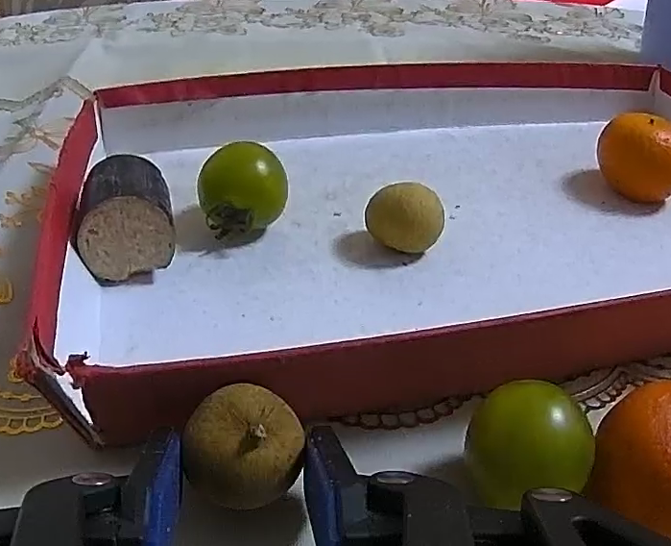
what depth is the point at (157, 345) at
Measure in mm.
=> The point at (157, 345) sits about 217 millimetres away.
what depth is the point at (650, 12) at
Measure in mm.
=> The point at (650, 12) sits about 474 millimetres away.
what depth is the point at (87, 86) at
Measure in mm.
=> The point at (87, 86) sits about 409 millimetres away.
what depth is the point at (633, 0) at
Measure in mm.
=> The point at (633, 0) sits about 1366 millimetres away.
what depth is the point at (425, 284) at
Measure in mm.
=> The point at (425, 284) sits about 250 millimetres away.
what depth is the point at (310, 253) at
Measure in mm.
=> The point at (310, 253) sits about 263 millimetres away.
